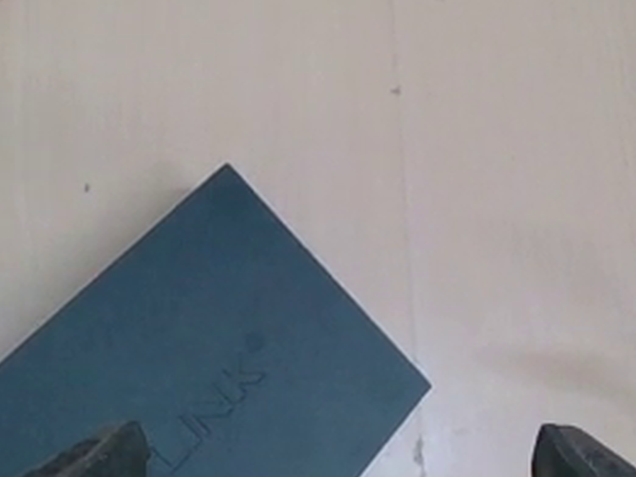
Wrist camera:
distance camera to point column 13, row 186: 11.8 inches
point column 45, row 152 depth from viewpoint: 12.1 inches
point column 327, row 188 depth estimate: 13.7 inches
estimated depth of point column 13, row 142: 12.0 inches
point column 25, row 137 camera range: 12.1 inches
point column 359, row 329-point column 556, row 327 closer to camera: point column 359, row 329
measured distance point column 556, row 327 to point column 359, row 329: 4.3 inches
